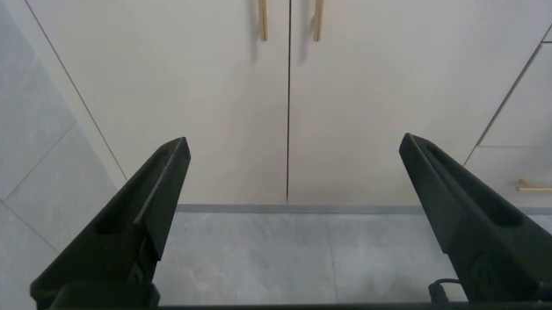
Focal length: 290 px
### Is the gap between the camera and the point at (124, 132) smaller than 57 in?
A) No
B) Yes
B

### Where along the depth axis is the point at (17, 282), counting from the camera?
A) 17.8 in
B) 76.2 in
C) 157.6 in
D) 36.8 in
A

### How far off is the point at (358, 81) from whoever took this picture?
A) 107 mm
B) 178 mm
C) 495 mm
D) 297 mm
C

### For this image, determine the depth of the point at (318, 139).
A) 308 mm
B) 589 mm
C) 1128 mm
B

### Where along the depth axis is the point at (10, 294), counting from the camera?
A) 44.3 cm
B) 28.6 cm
A

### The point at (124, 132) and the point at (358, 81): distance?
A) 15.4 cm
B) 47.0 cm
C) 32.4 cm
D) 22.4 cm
B

